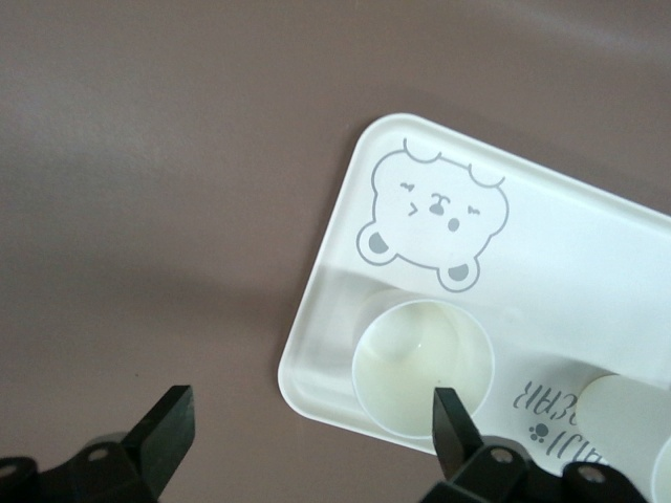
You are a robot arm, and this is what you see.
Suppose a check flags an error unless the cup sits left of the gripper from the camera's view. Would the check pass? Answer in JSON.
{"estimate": "no"}
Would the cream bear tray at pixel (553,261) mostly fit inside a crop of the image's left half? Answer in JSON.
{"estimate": "no"}
